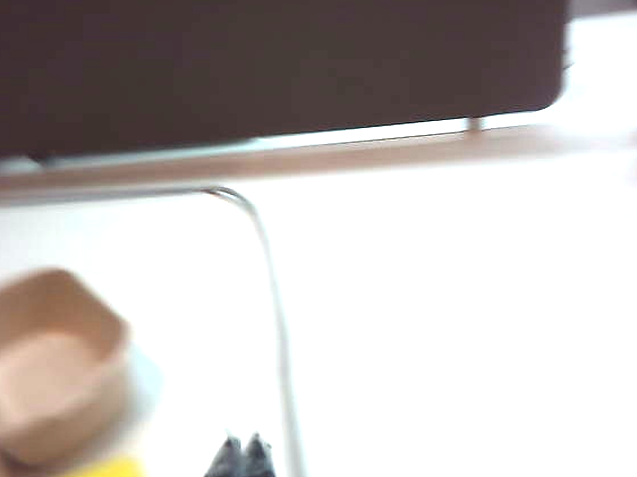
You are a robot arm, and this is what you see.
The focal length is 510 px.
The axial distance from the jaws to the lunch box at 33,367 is 23.5 cm.
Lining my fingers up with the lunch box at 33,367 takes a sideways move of 19.9 cm left.
